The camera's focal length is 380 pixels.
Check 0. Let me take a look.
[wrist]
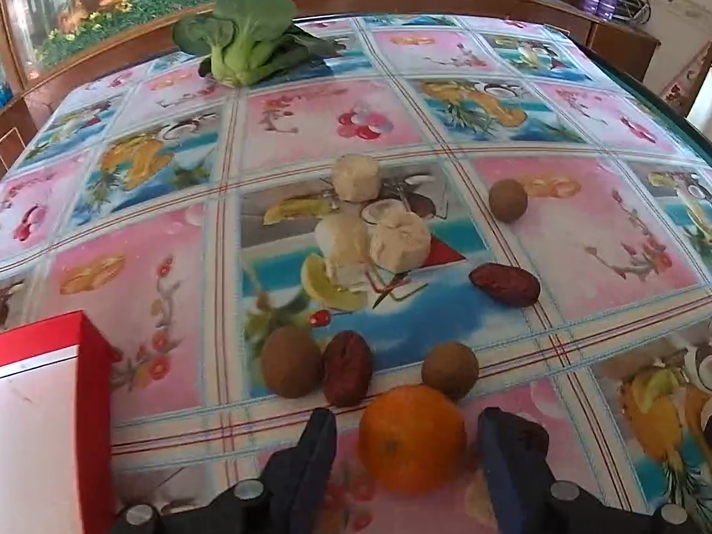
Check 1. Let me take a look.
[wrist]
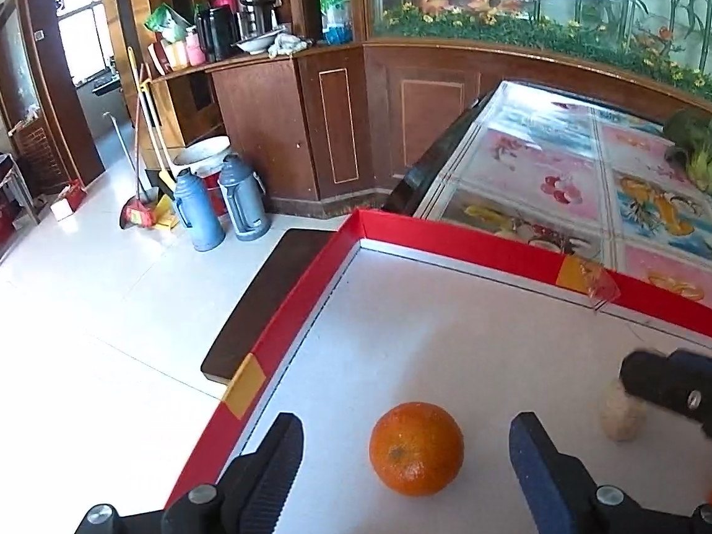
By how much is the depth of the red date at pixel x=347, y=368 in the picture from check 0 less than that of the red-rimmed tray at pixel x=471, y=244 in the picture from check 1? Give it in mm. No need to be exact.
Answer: 76
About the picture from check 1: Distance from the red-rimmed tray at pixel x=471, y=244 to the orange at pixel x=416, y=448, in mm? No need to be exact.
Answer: 127
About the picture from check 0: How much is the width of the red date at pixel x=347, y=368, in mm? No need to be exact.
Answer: 18
